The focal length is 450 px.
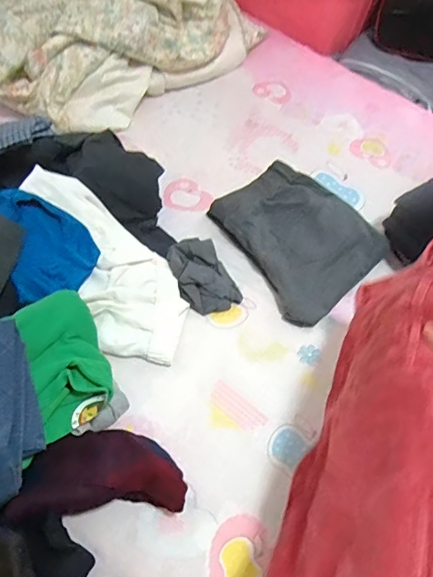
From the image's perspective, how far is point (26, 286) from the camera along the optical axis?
0.69 metres

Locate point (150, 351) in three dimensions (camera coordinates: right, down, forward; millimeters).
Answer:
(-106, 101, 707)

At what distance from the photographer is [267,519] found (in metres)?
0.59

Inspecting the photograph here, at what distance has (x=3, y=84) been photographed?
0.99 meters

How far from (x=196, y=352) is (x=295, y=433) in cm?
19.9

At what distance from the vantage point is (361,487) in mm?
415

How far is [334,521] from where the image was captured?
0.42 metres

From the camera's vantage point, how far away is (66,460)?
0.56 m

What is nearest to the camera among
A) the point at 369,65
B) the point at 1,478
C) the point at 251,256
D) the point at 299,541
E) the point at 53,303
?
the point at 299,541

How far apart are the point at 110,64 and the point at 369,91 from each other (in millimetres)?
699

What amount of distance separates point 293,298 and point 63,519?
0.49 meters

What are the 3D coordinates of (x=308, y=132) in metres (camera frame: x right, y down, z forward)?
(0.225, -0.381, 1.119)

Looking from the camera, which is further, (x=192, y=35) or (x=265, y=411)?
(x=192, y=35)

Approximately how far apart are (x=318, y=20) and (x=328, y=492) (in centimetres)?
140.2

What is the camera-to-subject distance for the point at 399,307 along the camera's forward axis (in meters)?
0.53

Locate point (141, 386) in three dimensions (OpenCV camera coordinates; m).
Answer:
(-0.116, 0.151, 0.683)

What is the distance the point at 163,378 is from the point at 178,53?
827 millimetres

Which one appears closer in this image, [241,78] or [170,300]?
[170,300]

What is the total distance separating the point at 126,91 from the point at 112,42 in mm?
108

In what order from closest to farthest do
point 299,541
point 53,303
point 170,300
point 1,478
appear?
point 299,541 → point 1,478 → point 53,303 → point 170,300

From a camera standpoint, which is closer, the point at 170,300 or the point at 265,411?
the point at 265,411

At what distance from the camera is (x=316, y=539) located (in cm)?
42.4

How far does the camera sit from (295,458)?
2.127ft
